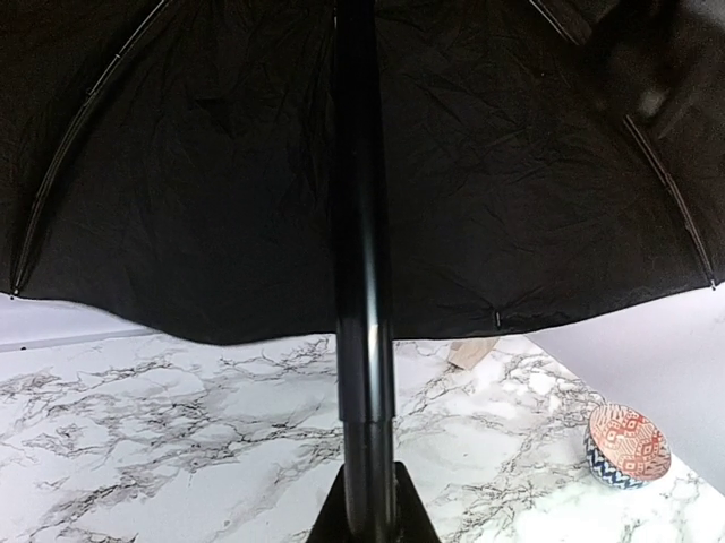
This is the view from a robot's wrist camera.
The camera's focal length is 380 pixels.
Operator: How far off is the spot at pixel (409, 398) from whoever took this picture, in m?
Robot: Looks like 0.434 metres.
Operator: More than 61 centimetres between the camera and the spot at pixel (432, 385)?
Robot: No.
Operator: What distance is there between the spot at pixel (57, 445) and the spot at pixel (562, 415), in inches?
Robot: That's roughly 23.0 inches.
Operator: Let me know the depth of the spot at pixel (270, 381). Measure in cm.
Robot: Close to 41.9 centimetres.
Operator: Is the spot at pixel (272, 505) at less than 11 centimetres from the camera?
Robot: No.
